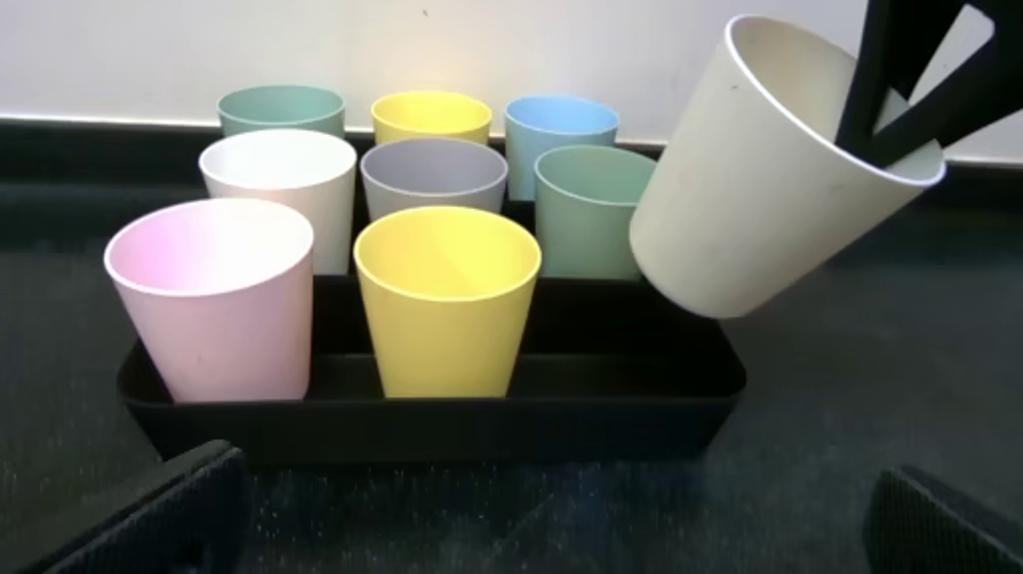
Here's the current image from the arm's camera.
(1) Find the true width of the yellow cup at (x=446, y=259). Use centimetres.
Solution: 6.5 centimetres
